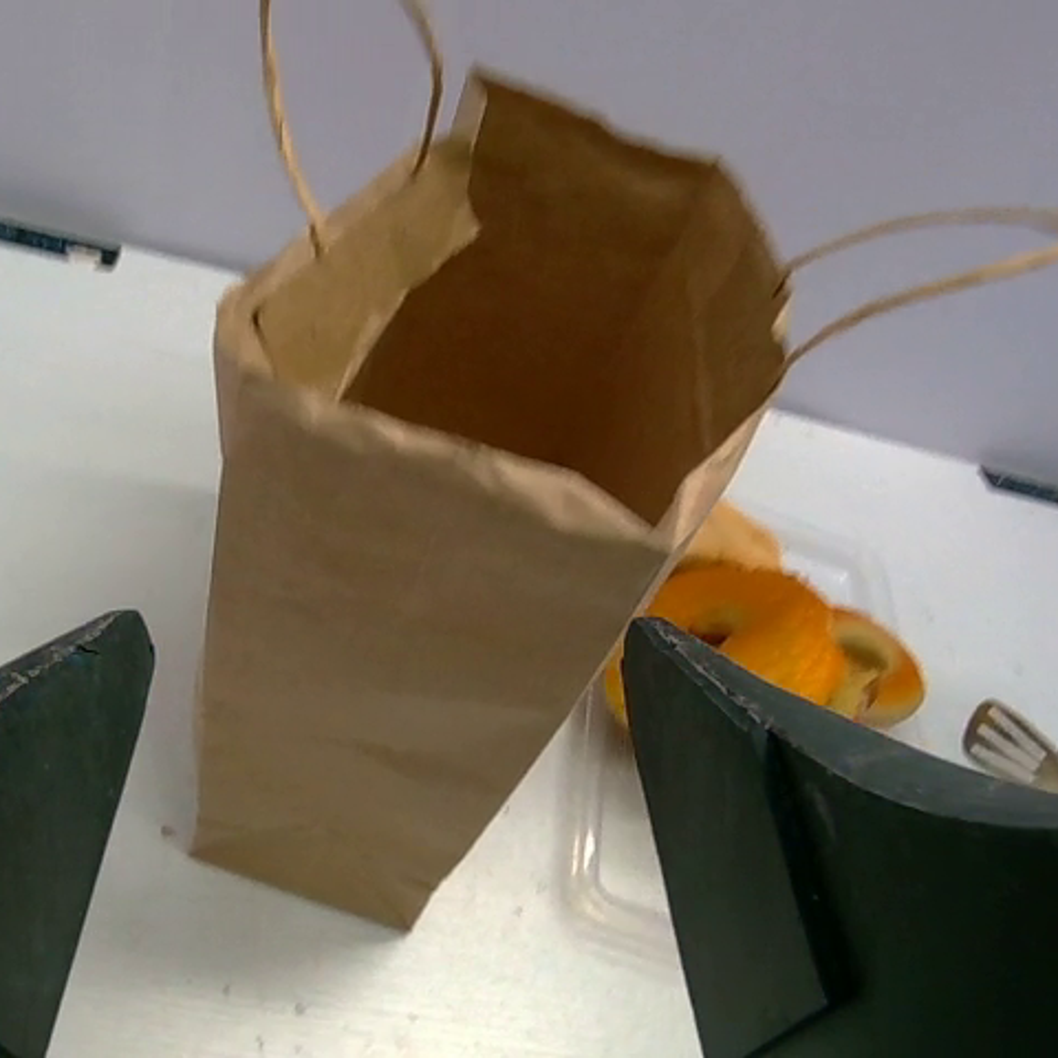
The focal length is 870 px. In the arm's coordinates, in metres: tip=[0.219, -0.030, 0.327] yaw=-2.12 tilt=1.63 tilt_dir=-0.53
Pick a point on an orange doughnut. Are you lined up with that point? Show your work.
Orange doughnut: at (754, 616)
Going straight down, the gripper lands at: (186, 1051)
Error right in the image ≈ 0.273 m
Error up in the image ≈ 0.220 m
Image right, in the arm's axes = (cos(yaw), sin(yaw)) = (cos(-2.12), sin(-2.12)) = (-0.522, -0.853)
Image up, in the arm's axes = (-sin(yaw), cos(yaw)) = (0.853, -0.522)
Move = error right * image right + error up * image up = 0.273 * (-0.522, -0.853) + 0.220 * (0.853, -0.522) = (0.045, -0.348) m
Target = tip + move = (0.219, -0.030) + (0.045, -0.348) = (0.264, -0.378) m
Distance to move = sqrt(0.045^2 + (-0.348)^2) = 0.351 m
Lined up (within 0.02 m)? 0.351 >= 0.02, so no
